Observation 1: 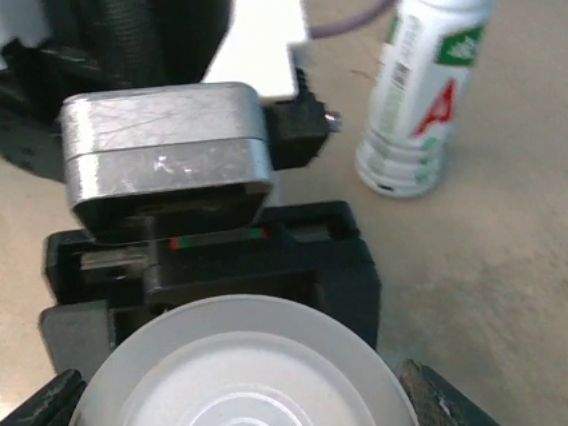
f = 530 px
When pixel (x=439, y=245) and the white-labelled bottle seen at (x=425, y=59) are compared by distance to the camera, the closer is the white-labelled bottle seen at (x=425, y=59).
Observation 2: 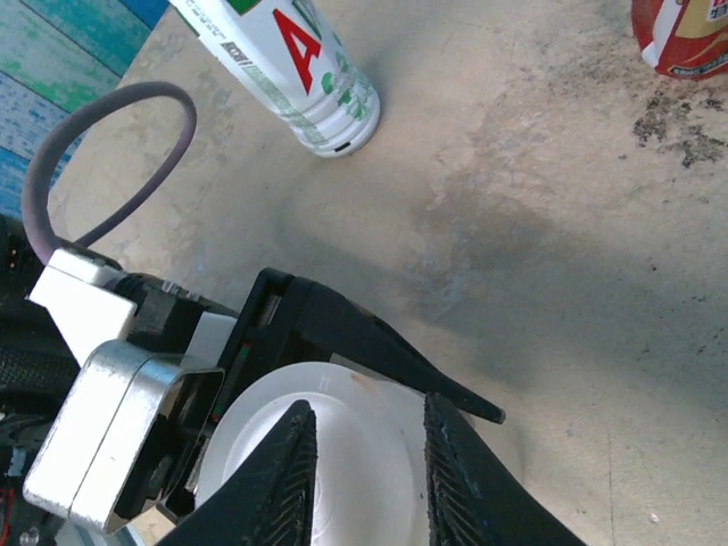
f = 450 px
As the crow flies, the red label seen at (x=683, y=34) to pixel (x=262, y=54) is 8 in.
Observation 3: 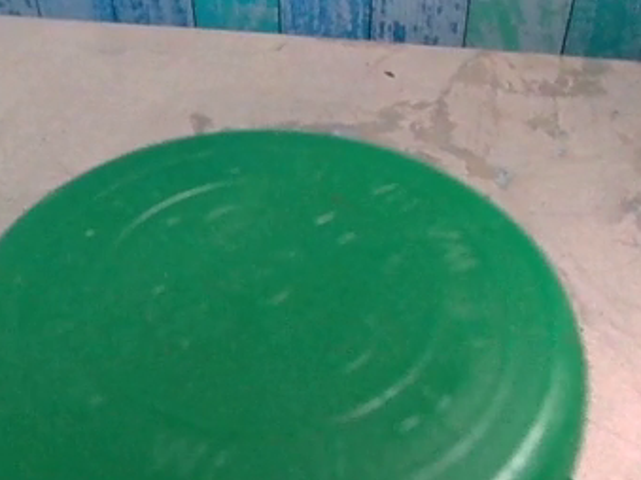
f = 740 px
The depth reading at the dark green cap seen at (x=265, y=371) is 2 in.
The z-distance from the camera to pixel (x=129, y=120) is 19 in.
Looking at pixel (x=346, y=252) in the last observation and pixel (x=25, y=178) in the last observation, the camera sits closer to pixel (x=346, y=252) in the last observation.
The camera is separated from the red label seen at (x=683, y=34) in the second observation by 8 in.
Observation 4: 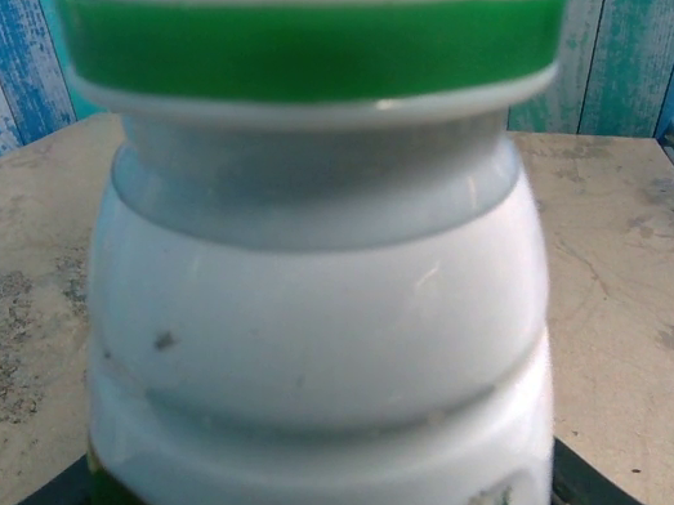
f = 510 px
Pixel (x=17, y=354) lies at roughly 11 in from the camera.
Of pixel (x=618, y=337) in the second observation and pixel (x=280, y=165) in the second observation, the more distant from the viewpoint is pixel (x=280, y=165) in the second observation.
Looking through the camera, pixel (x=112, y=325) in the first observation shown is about 6 in away.
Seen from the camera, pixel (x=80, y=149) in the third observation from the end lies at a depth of 22 in.
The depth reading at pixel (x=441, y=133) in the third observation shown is 19 in.
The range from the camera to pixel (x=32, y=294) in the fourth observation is 13 in.
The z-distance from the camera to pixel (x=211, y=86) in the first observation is 4 in.
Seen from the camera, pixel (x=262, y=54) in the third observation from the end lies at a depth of 10 in.
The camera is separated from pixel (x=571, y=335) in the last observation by 11 in.
